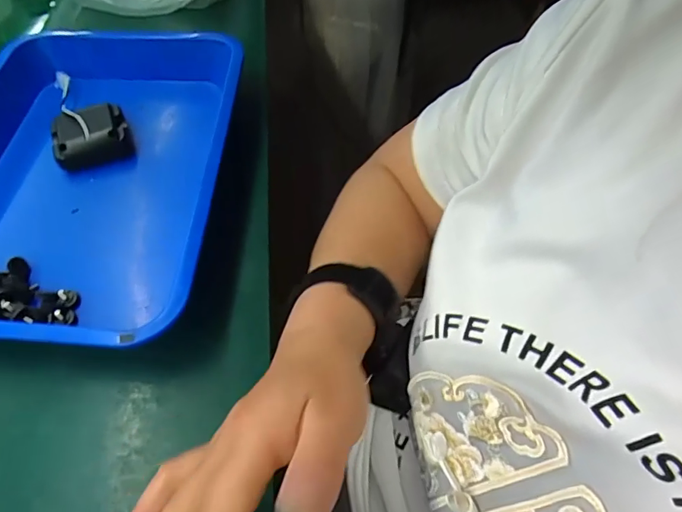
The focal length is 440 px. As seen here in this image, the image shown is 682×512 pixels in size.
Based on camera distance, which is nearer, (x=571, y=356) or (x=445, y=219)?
(x=571, y=356)

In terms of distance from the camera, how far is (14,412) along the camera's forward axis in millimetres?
285

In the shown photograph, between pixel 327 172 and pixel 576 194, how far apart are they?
3.503 feet

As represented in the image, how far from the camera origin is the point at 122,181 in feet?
1.348

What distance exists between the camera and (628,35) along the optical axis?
209 mm

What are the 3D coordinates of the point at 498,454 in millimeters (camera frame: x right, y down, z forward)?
(72, 94, 220)

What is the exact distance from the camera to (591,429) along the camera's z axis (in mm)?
191

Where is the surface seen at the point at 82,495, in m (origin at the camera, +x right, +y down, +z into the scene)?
(-0.168, 0.156, 0.261)

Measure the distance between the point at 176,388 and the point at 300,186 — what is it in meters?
0.975

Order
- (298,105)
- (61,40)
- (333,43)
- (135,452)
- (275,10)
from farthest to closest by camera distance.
(298,105)
(333,43)
(275,10)
(61,40)
(135,452)

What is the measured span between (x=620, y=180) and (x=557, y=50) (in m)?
0.067

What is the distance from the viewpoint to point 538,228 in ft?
0.753

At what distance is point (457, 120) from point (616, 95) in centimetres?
9.4

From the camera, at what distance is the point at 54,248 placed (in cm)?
36.1

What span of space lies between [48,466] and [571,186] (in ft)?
1.146

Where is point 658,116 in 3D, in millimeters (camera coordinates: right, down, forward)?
(124, -55, 202)

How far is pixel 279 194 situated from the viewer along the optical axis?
1207mm

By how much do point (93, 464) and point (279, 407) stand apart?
175mm

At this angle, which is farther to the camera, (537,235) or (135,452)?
(135,452)

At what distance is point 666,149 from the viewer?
197 millimetres

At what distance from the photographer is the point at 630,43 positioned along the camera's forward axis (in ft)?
0.686

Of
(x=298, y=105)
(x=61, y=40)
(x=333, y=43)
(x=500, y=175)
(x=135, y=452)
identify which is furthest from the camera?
(x=298, y=105)

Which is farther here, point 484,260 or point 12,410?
point 12,410
